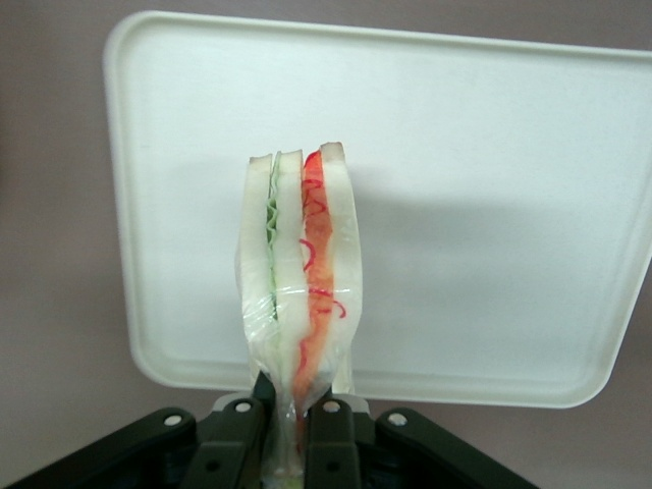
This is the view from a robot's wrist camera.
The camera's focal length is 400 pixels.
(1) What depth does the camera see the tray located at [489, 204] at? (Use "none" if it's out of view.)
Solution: 28.1 cm
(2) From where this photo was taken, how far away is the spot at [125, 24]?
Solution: 24.6 cm
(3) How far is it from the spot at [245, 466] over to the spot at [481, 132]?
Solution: 25.1 cm
